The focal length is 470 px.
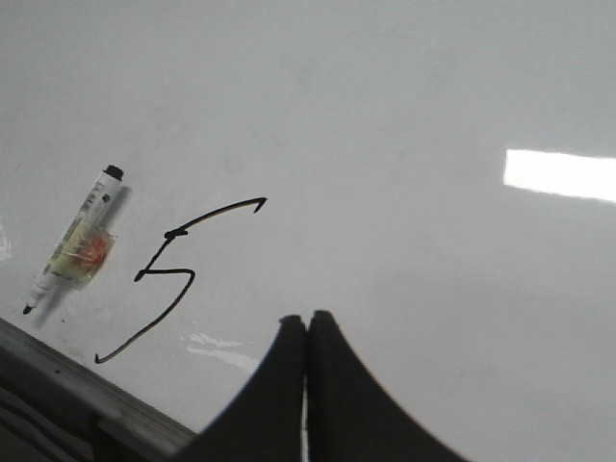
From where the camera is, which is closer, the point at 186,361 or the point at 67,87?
the point at 186,361

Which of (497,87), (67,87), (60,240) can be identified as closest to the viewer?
(497,87)

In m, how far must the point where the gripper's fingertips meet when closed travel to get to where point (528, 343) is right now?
0.156

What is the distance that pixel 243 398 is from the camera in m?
0.077

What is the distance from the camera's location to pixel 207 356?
0.309 m

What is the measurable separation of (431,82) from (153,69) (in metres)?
0.257

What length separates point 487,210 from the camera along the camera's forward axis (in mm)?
260

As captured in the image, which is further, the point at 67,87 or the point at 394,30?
the point at 67,87

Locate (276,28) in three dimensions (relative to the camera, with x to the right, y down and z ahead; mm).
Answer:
(-28, -153, 377)

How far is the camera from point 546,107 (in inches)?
10.40

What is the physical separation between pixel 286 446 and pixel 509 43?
0.948 ft

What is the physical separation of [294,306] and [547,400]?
143mm

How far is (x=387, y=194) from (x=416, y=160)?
0.090 ft

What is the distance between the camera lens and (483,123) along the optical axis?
0.277 metres

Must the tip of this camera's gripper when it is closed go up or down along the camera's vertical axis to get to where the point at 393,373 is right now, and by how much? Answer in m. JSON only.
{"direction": "down", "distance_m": 0.050}

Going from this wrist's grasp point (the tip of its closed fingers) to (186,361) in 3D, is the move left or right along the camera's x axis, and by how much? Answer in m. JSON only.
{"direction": "left", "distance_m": 0.084}

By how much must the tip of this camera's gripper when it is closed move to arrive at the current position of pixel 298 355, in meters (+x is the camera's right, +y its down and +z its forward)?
(-0.003, -0.006, -0.026)

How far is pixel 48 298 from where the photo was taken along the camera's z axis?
38.5 cm

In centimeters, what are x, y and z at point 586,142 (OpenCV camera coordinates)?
(14.4, -4.1, 24.9)

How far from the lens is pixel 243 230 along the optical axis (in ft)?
1.072

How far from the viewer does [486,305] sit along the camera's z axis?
0.800ft

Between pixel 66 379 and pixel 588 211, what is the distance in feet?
1.149

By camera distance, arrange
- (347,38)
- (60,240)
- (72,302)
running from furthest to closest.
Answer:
(60,240) → (72,302) → (347,38)

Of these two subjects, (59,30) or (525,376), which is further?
(59,30)

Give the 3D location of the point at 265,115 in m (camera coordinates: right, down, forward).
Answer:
(-0.035, -0.079, 0.353)

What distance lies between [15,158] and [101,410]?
0.290 m

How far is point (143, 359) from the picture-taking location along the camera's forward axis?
1.077 ft
